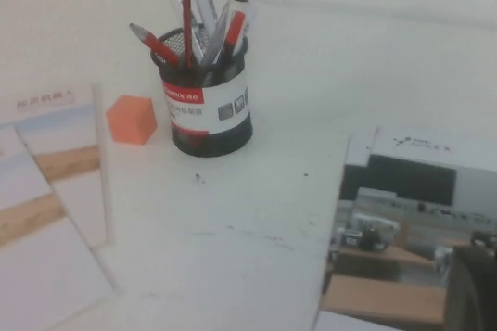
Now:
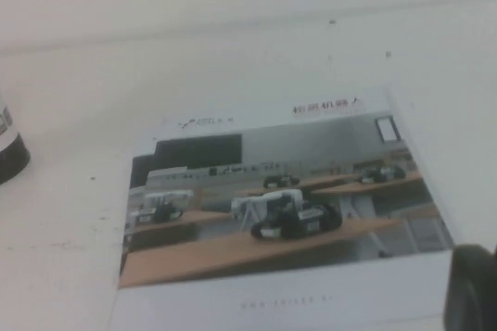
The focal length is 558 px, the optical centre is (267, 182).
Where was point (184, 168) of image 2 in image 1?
[394, 194]
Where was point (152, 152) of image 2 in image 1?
[364, 164]
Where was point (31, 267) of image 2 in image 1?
[247, 254]
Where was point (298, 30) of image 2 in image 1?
out of view
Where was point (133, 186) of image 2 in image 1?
[342, 198]
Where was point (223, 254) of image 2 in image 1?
[421, 307]
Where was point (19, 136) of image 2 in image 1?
[249, 114]
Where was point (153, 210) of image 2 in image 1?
[359, 234]
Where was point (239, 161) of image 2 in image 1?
[449, 204]
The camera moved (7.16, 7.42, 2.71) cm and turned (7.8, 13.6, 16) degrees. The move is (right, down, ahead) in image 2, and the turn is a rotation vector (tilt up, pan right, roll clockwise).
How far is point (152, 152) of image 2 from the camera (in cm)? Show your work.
Match in image 1: (364, 164)
Lens distortion: small
With the camera's turn undone = (364, 164) rotated by (-7.8, -13.6, -16) degrees = (234, 232)
Shift in x = 234 - 152 = 82 px
Pixels from centre = 234 - 267 = -33 px
Depth = (focal length × move right - pixels from centre × move ahead) / shift = (558 × 7.16 - (-33) × 2.71) / 82 = (3995.28 - (-89.43)) / 82 = 4084.71 / 82 = 49.8 cm
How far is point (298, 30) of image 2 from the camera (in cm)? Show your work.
Match in image 1: out of view, so can't triangulate
Depth ≈ 71.0 cm
